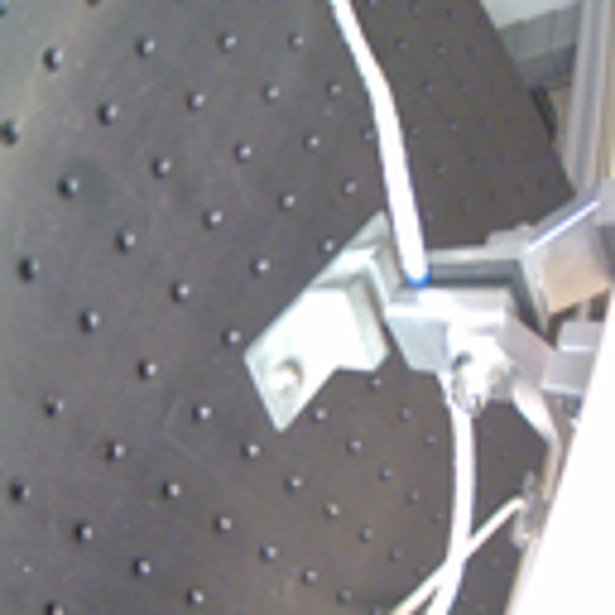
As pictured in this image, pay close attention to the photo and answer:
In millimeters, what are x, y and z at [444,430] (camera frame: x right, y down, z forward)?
(79, 52, 271)

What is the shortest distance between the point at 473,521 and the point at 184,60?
25.1 cm

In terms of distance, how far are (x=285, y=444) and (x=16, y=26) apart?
0.160 m

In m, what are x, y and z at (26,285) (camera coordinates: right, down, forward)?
(-0.091, -0.005, 0.150)

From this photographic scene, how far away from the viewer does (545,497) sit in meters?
0.338

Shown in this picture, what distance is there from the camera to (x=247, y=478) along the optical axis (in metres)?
0.198

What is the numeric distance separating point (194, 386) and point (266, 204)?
6.3 centimetres

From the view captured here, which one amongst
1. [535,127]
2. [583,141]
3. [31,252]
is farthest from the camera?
[583,141]

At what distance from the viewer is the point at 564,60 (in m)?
0.731

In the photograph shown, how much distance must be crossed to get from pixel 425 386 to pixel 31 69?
21.4cm

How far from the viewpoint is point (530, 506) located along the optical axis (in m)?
0.298

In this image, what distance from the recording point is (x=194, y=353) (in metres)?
0.186

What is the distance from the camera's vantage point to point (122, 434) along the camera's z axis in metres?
0.168

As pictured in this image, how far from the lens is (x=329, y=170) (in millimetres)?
224

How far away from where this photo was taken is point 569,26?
715 millimetres

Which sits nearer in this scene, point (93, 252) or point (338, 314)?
point (93, 252)

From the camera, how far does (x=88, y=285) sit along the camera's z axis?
0.162 m

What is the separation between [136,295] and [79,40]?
0.237ft

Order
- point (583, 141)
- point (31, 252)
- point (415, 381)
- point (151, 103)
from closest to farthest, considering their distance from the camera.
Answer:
point (31, 252), point (151, 103), point (415, 381), point (583, 141)

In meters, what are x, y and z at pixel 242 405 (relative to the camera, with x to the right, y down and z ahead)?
(-0.024, 0.030, 0.197)

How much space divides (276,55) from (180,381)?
0.111 meters

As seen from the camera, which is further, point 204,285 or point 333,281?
point 333,281
